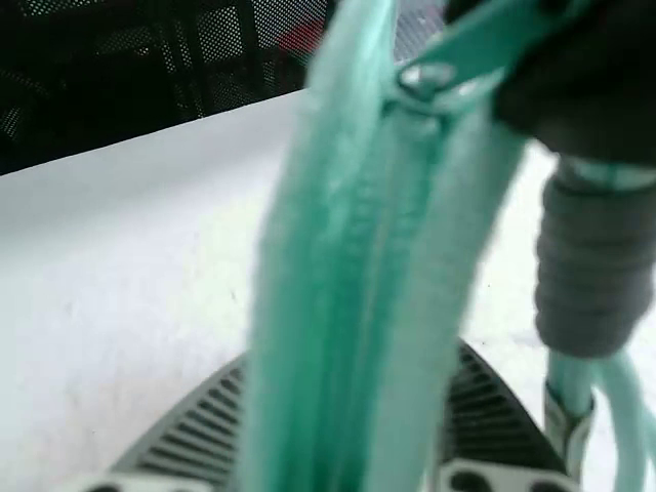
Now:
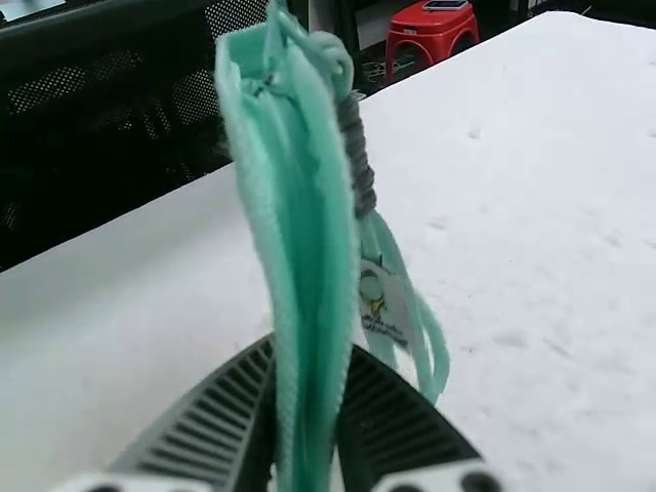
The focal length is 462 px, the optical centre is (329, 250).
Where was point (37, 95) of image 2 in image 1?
[54, 0]
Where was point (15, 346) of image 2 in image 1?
out of view
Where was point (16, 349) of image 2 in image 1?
out of view
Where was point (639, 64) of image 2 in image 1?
out of view
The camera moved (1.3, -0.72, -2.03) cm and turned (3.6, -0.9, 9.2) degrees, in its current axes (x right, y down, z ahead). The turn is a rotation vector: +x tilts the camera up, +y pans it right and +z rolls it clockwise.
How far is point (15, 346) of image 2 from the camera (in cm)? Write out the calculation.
Same point in image 1: out of view, so can't triangulate
Depth ≈ 41.6 cm
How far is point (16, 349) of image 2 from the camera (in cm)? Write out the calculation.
Same point in image 1: out of view, so can't triangulate
Depth ≈ 41.5 cm
